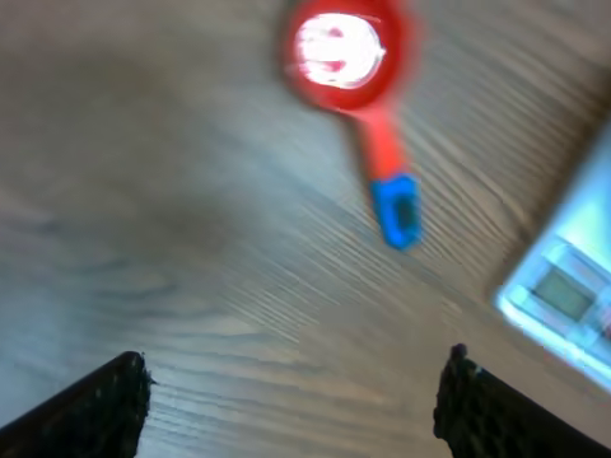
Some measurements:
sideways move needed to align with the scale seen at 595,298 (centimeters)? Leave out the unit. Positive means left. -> -20.7
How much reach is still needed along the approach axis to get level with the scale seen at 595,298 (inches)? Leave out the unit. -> 6.6
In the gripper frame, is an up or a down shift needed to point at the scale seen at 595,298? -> down
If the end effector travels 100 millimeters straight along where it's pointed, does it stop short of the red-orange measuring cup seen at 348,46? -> Yes
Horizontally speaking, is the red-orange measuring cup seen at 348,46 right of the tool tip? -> Yes
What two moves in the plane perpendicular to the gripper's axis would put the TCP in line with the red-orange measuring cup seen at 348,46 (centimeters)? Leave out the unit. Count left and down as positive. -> (-2.5, -6.3)
